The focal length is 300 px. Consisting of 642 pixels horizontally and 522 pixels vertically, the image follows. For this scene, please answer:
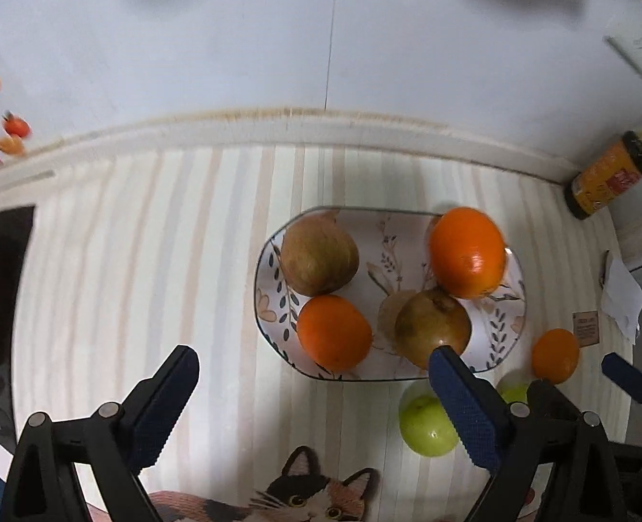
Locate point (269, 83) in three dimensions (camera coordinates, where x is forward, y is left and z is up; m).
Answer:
(0.251, 0.049, 0.176)

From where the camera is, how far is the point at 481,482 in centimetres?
21.9

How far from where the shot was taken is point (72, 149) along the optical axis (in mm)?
278

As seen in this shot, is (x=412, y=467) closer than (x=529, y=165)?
Yes

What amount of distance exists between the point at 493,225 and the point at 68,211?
499 millimetres

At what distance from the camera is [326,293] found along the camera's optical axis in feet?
0.766

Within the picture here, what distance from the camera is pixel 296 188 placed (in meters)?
0.309

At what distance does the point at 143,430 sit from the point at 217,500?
0.795 feet

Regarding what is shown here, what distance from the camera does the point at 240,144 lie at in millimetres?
321

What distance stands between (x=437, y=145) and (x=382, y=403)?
292 millimetres

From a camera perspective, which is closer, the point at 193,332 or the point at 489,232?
the point at 489,232

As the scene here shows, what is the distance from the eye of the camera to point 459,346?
0.204 metres

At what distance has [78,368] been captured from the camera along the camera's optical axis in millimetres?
232

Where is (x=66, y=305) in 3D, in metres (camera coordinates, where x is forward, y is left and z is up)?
(0.252, 0.305, -0.052)

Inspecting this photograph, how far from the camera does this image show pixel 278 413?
0.240 m

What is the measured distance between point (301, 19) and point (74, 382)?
1.413 ft

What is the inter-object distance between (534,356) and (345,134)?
33.0 centimetres

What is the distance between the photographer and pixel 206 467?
217 millimetres

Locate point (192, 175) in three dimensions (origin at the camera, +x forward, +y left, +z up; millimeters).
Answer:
(309, 148, 99)

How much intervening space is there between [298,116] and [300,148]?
0.143 ft

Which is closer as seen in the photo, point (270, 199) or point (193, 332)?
point (193, 332)
